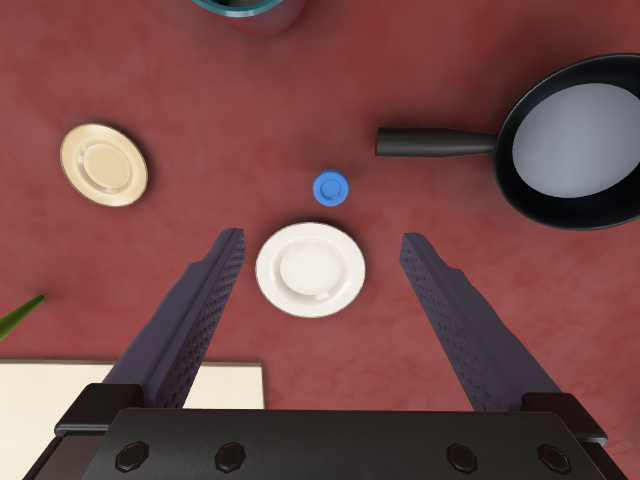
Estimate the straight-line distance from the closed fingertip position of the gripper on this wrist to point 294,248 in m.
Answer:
0.126

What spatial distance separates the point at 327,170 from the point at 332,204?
25 mm

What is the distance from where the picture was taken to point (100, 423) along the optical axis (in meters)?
0.063

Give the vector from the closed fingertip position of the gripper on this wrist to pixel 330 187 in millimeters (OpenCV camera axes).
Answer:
(6, -41, 68)

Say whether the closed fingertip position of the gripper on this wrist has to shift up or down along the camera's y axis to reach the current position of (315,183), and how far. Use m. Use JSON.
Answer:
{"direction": "up", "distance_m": 0.043}

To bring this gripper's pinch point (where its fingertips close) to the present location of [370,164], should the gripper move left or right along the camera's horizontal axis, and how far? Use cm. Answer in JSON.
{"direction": "right", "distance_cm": 4.0}

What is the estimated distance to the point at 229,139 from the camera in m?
0.256

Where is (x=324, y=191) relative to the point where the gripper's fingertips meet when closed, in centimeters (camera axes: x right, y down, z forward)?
(0.2, -3.8, 7.0)

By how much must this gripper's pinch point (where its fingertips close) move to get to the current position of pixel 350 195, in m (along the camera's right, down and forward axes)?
(0.024, -0.041, 0.109)

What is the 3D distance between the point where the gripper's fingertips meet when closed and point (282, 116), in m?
0.131

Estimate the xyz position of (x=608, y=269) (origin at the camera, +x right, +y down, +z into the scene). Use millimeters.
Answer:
(278, 28, 312)

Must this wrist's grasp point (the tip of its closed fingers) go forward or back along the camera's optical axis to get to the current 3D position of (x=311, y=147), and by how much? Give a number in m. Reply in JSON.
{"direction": "forward", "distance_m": 0.092}

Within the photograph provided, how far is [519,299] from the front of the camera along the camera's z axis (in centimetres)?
32.5

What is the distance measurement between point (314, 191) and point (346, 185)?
0.077 feet

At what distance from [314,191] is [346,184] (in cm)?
2.4

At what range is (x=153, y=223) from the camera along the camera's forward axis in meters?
0.285

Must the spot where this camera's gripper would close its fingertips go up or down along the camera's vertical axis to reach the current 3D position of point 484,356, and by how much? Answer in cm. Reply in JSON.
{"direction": "down", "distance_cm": 2.9}

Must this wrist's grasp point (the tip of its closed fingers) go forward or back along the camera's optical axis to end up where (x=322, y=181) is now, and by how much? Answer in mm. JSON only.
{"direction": "forward", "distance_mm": 65}

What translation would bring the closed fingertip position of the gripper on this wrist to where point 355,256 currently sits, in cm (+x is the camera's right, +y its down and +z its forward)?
(3.0, 1.2, 12.0)

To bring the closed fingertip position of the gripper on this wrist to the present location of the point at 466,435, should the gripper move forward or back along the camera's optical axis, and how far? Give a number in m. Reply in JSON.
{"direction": "back", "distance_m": 0.113}
